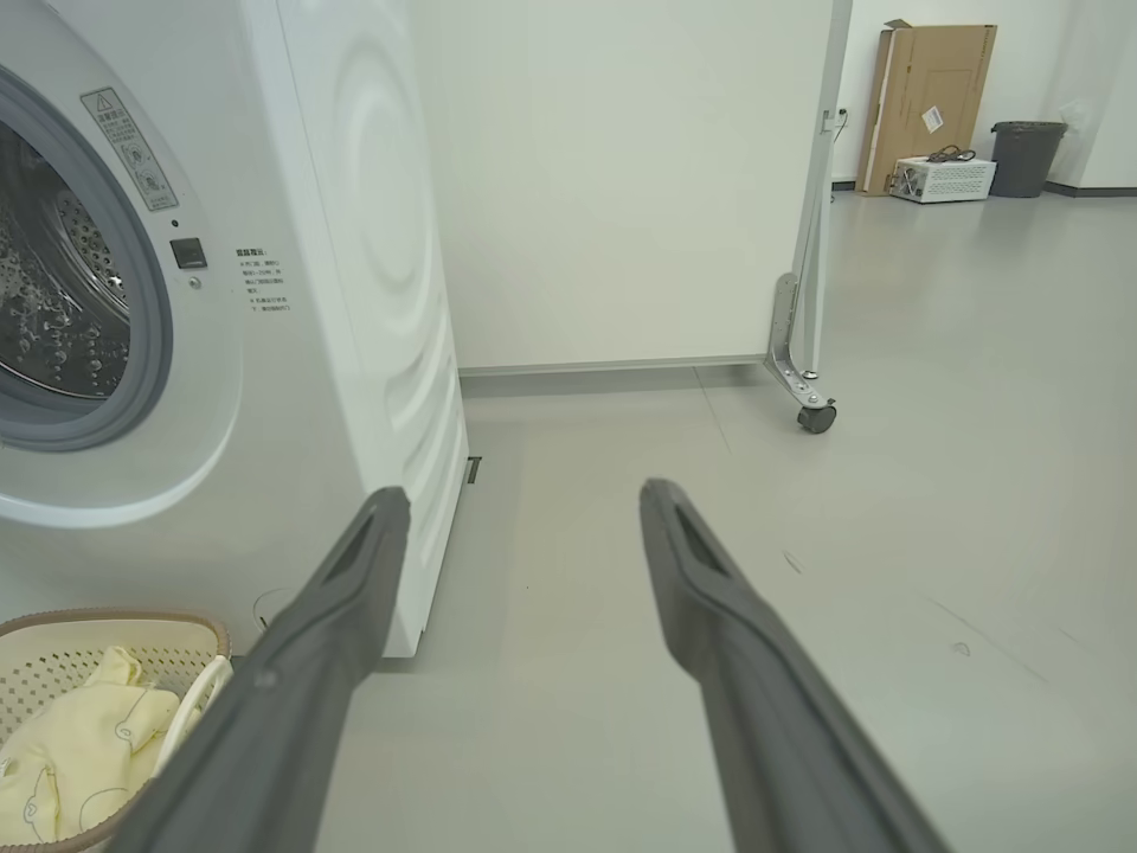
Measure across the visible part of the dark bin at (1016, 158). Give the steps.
Actual span ≈ 25.6 cm
Edge pixels: (991, 158), (1052, 160)
Span in the image = √((1052 - 991)² + (160 - 158)²) = 61 px
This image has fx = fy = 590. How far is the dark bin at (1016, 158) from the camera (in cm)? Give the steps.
Distance = focal length · actual span / span in the image = 590 · 25.6 / 61 = 247.6 cm
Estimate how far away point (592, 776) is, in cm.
53.8
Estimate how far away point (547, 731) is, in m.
0.579
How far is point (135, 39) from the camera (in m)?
0.344
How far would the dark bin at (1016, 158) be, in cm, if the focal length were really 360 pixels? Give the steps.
Distance = focal length · actual span / span in the image = 360 · 25.6 / 61 = 151.1 cm
